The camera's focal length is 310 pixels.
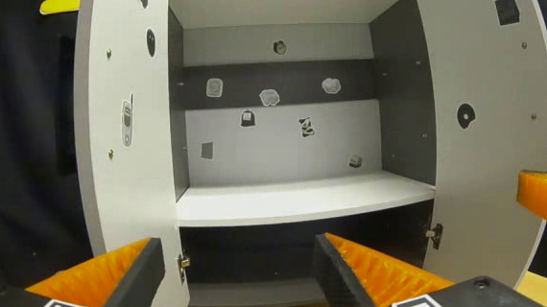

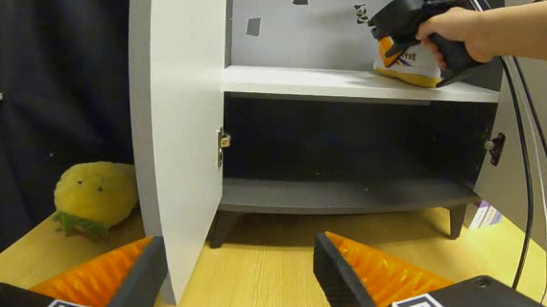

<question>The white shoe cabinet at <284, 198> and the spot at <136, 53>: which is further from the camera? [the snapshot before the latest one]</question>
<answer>the white shoe cabinet at <284, 198></answer>
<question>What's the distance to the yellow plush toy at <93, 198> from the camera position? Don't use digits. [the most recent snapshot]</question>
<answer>forty-six centimetres</answer>
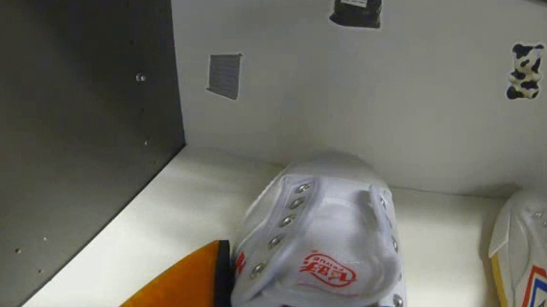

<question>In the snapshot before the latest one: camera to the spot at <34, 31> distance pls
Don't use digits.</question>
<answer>sixty-four centimetres</answer>
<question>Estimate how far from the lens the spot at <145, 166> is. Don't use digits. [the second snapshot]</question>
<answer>eighteen centimetres</answer>
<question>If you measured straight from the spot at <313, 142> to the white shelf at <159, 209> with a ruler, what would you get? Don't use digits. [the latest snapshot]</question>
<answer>fifteen centimetres</answer>
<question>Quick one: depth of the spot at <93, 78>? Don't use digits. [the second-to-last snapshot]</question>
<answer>seventy-five centimetres</answer>
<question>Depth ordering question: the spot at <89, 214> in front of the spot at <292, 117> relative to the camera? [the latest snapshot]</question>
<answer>yes</answer>
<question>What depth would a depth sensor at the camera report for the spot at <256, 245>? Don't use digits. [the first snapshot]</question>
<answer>seventy-six centimetres</answer>
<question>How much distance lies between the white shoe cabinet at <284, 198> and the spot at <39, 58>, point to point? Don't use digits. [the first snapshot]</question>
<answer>eighty-nine centimetres</answer>
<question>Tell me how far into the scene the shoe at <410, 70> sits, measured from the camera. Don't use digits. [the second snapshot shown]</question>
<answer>forty-three centimetres</answer>
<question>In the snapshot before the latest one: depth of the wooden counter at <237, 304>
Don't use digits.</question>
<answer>thirty-nine centimetres</answer>
